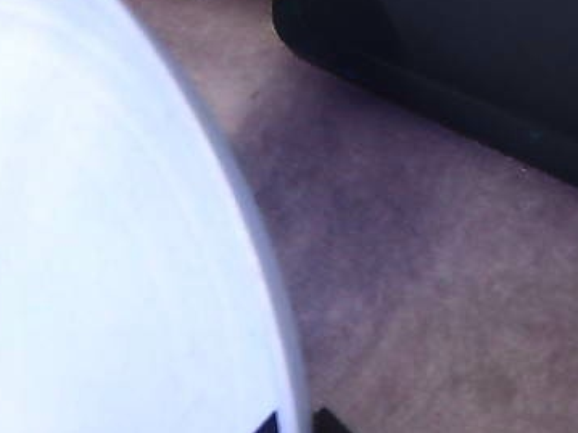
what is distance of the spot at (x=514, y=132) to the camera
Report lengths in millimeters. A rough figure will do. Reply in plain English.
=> Seen from the camera, the spot at (x=514, y=132) lies at a depth of 255 millimetres.
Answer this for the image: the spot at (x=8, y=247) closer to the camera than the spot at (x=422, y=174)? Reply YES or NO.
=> YES
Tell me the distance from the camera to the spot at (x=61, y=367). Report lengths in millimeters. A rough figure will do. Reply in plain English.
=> From where the picture was taken, the spot at (x=61, y=367) is about 161 millimetres away.
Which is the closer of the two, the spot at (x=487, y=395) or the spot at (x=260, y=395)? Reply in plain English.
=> Of the spot at (x=487, y=395) and the spot at (x=260, y=395), the one in front from the camera's view is the spot at (x=260, y=395).
